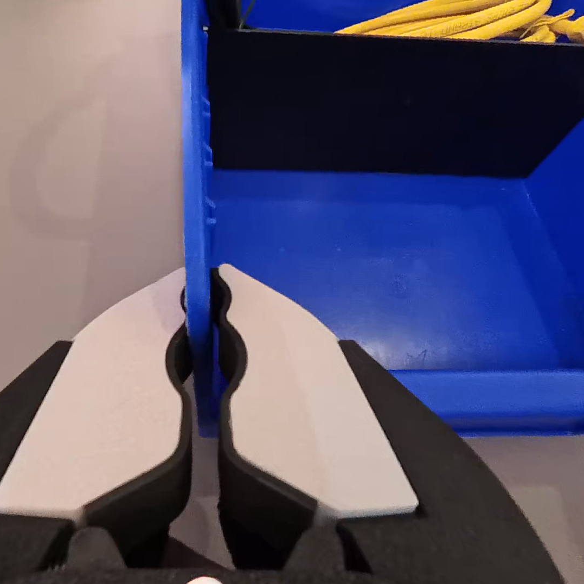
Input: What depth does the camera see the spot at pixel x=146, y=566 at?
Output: roughly 14.4 cm
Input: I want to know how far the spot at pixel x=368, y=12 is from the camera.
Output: roughly 31.4 cm
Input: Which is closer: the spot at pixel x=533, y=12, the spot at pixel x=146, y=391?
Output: the spot at pixel x=146, y=391
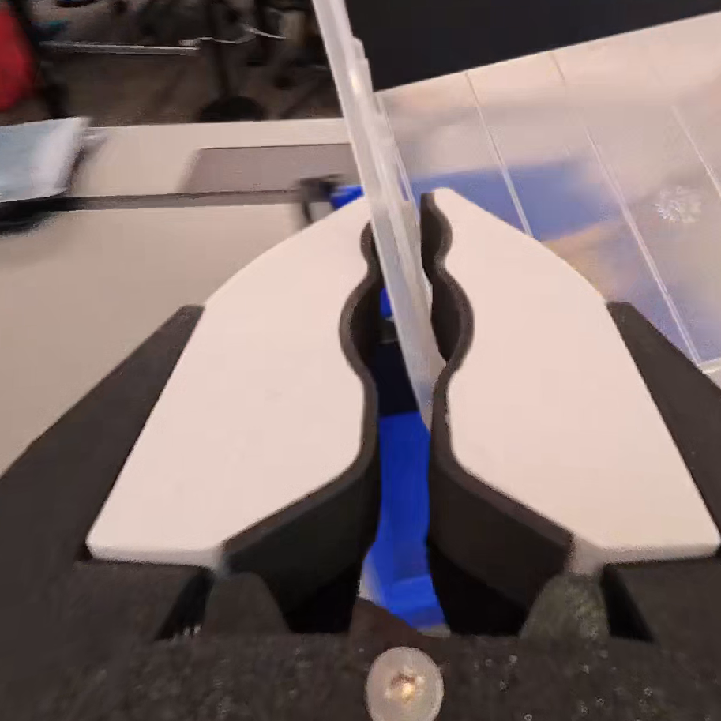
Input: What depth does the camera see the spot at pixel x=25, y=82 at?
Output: roughly 237.6 cm
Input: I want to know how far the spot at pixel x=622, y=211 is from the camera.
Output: roughly 21.5 cm
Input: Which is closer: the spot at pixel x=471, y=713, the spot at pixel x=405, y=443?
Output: the spot at pixel x=471, y=713
